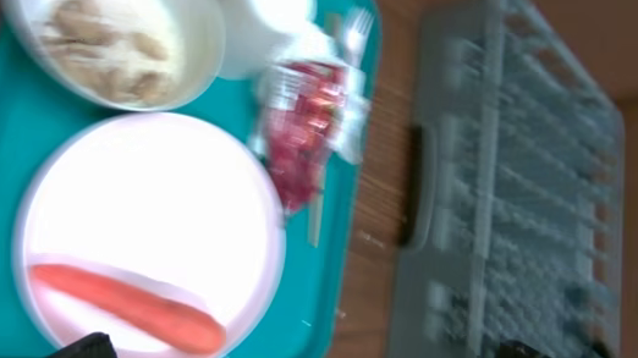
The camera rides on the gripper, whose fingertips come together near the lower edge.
gripper tip distance to the carrot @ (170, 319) - 19.5 cm
gripper tip distance to the fork - 41.3 cm
